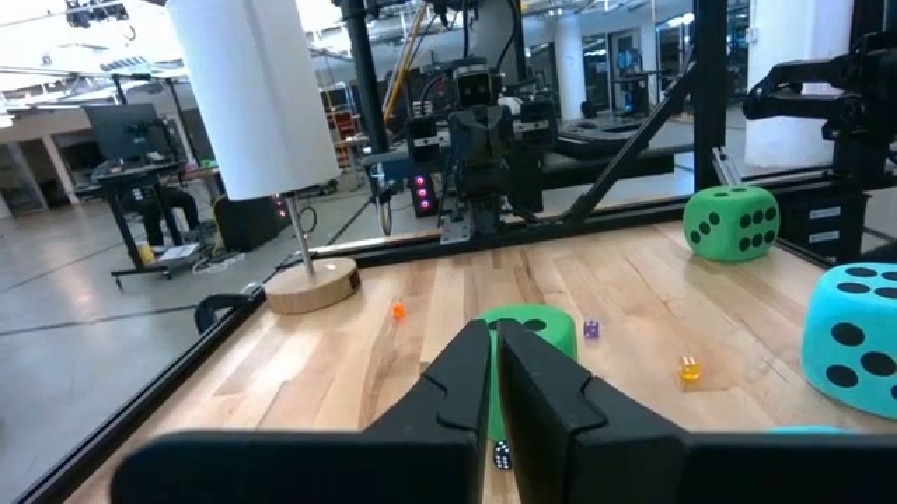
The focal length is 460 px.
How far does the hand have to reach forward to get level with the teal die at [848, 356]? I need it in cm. 16.2
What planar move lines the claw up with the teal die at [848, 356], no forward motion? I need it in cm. 25.2 to the right / 10.9 down
